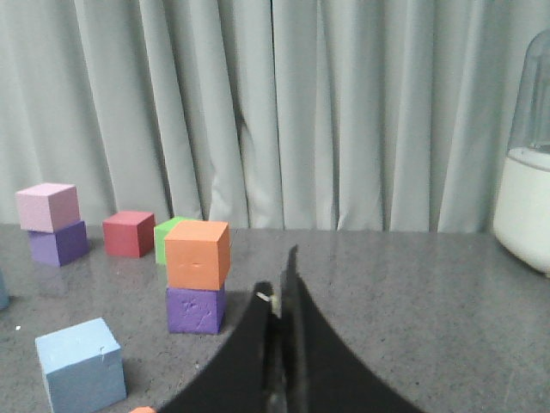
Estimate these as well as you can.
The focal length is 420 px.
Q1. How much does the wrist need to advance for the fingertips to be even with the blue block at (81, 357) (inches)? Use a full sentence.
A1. The forward offset of the blue block at (81, 357) from the gripper's fingertips along the gripper's axis is 8.0 in.

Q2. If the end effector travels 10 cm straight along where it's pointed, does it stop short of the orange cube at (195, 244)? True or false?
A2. true

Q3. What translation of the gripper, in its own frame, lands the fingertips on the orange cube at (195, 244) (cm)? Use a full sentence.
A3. The fingertips will meet the orange cube at (195, 244) after a gripper-frame move of 9.0 cm left, 14.3 cm down and 32.0 cm forward.

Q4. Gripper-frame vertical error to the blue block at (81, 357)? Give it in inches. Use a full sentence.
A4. For the arm to point straight at the blue block at (81, 357), its up/down shift in the gripper's frame is 7.6 in down.

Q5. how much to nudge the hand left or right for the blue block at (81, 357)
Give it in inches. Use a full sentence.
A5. In the left-right direction, the blue block at (81, 357) is displaced from the claw by 6.8 in left.

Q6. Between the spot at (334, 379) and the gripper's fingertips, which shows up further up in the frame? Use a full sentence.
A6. In the frame, the gripper's fingertips appear further up.

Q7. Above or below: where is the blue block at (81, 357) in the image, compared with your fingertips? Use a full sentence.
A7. In the image, the blue block at (81, 357) is below the fingertips.

